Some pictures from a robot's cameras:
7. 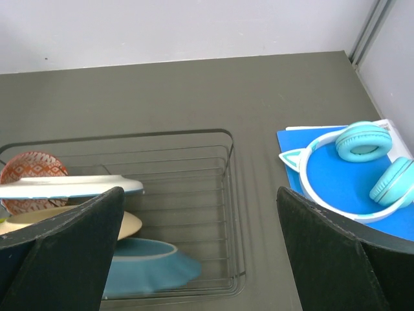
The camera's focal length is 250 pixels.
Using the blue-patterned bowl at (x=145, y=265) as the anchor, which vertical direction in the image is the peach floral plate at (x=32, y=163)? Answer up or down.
Up
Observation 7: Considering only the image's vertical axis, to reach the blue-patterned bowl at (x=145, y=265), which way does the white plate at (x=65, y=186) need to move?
Down
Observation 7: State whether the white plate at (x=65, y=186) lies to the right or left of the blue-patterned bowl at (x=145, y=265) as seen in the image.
Left
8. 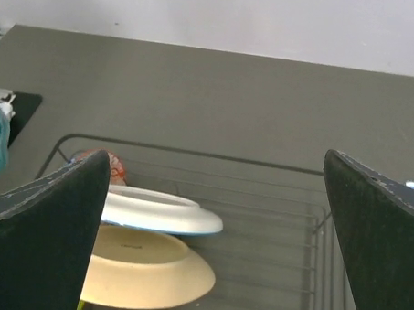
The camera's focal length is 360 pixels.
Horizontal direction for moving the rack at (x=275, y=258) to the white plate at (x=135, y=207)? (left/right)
Left
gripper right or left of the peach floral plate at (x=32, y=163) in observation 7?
Right
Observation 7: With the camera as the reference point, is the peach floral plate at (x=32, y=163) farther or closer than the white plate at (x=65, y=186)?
Farther
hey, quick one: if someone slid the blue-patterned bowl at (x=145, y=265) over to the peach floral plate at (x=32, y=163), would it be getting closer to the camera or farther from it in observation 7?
Farther
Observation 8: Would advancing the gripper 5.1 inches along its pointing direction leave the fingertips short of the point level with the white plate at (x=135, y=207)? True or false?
False
